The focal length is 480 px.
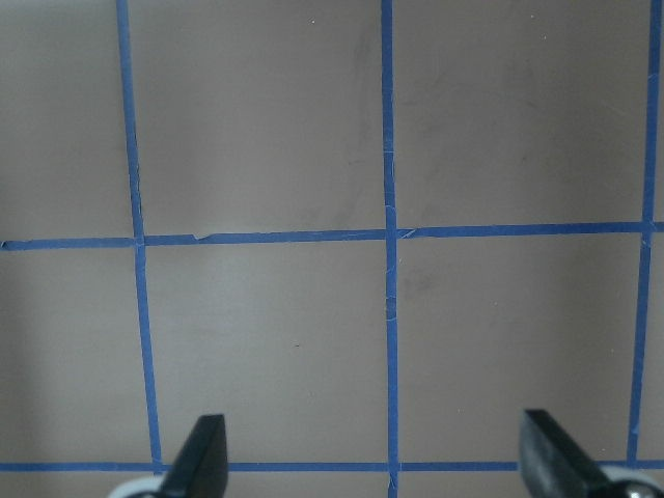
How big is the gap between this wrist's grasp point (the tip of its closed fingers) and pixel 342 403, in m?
0.338

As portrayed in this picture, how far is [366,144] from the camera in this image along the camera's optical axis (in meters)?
0.447

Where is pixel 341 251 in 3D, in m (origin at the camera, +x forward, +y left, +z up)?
(0.463, -0.007, -0.002)

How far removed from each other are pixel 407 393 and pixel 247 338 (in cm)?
16.8

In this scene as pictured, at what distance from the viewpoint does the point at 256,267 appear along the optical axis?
46.9cm

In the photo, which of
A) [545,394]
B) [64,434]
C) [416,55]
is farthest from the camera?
[64,434]

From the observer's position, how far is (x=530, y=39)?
427 mm

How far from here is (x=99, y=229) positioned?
47.2cm

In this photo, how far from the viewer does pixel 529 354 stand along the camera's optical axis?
1.535ft

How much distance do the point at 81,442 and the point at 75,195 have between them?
10.17 inches

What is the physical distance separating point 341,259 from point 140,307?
0.678 ft

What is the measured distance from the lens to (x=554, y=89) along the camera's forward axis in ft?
1.419

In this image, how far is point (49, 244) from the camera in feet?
1.563

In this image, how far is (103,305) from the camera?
1.583 feet

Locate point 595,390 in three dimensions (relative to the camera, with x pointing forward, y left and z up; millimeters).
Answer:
(470, -255, -138)

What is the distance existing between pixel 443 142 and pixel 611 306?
0.224 m

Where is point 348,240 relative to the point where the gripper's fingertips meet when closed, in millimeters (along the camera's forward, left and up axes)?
(301, -2, 66)

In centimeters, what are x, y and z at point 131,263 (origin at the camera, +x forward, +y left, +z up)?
(47.5, 20.0, -1.4)

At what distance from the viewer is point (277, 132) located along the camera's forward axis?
45.0 cm

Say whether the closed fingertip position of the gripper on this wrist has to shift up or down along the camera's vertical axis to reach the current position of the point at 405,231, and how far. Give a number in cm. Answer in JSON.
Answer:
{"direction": "up", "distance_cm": 7.4}

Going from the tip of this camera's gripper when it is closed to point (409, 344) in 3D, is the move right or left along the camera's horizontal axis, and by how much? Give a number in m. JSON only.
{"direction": "right", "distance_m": 0.062}

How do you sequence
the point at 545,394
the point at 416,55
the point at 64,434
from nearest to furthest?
the point at 416,55 < the point at 545,394 < the point at 64,434

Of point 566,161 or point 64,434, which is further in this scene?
point 64,434

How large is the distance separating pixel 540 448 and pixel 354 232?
1.111 ft

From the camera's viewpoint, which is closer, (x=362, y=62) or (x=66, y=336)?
(x=362, y=62)

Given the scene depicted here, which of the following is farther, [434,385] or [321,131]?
[434,385]

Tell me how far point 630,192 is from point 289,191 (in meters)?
0.314
